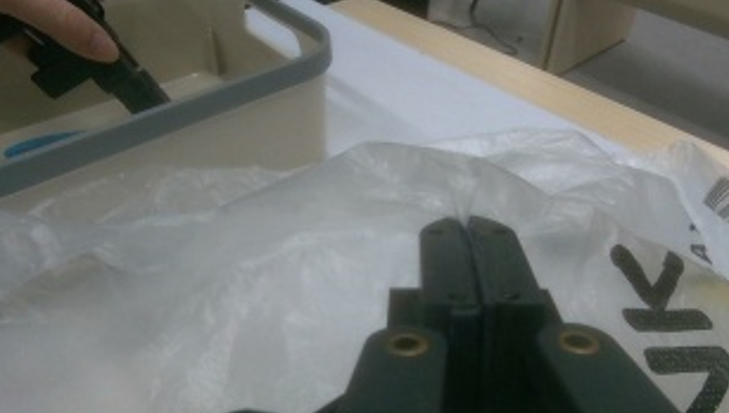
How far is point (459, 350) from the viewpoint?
0.252 ft

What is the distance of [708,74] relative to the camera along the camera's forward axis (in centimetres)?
193.0

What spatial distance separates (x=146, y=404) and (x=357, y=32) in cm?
43.1

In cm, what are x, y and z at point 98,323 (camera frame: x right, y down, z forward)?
(-14.0, 6.3, 28.7)

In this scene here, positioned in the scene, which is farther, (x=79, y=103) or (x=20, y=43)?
(x=79, y=103)

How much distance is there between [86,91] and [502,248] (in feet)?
1.42

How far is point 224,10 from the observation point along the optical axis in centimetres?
44.2

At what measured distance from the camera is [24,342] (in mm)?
280

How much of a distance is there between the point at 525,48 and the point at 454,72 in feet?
5.75

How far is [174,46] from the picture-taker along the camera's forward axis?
18.05 inches

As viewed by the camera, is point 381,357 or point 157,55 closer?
point 381,357

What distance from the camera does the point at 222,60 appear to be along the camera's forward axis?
1.551ft

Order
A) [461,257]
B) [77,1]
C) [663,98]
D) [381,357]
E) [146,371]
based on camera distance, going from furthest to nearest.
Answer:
[663,98] → [77,1] → [146,371] → [461,257] → [381,357]

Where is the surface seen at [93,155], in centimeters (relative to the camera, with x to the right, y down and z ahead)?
(-13.0, -2.4, 26.5)

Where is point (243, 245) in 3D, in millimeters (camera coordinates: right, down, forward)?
(-68, 23, 303)

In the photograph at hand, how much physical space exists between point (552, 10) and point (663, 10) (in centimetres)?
37.3

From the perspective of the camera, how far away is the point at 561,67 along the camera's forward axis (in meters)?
1.91

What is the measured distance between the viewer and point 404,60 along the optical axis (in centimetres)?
51.5

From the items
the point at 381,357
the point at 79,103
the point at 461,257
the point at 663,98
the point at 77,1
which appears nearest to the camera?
the point at 381,357

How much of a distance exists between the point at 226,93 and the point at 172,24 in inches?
7.71

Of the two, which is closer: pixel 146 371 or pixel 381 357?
pixel 381 357

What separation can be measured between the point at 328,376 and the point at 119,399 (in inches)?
3.88

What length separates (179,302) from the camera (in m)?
0.29
